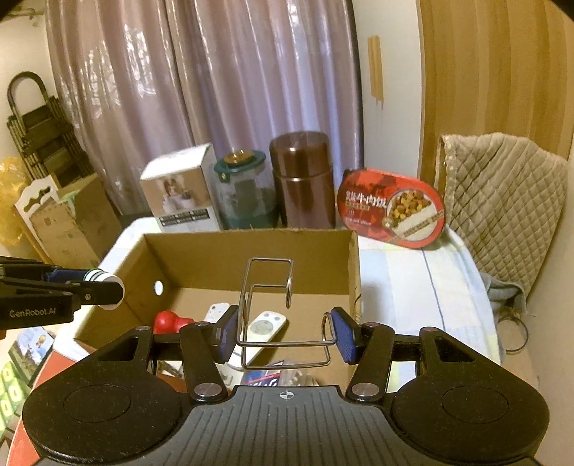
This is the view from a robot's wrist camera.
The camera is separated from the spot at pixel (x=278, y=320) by 37.0 cm.
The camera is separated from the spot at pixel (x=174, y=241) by 38.9 cm.
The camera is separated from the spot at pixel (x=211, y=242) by 37.8 cm.
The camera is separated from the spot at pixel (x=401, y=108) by 55.5 cm.
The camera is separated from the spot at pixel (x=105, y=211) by 106.4 cm.
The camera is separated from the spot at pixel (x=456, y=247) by 43.2 cm.
